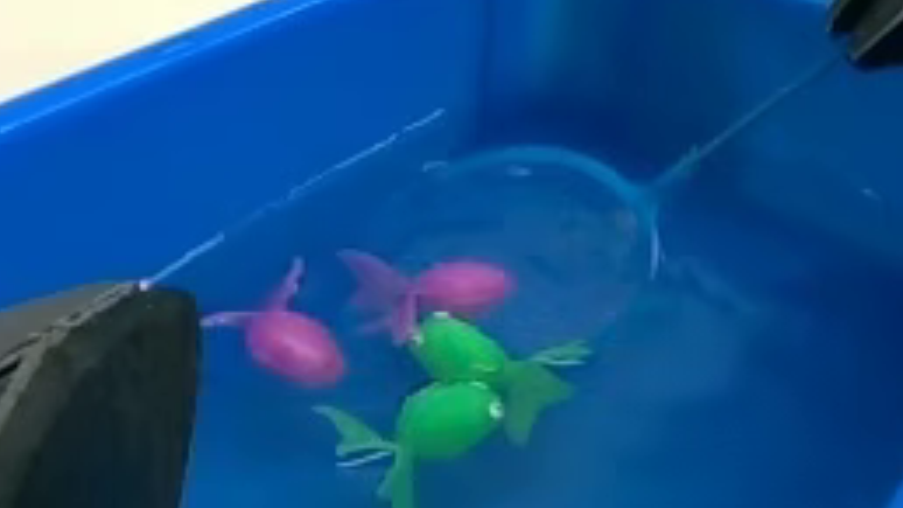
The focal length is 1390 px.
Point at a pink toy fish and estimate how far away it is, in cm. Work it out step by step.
Pixel: (456, 289)
Opposite edges: (358, 294), (494, 306)
Span in the image = √((494 − 358)² + (306 − 294)²) = 137 px
True span ≈ 3.5 cm
Depth = focal length × true span ÷ span in the image = 1390 × 3.5 ÷ 137 = 35.5 cm
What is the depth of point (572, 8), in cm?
41.5
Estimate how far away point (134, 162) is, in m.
0.30
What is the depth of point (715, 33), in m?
0.40
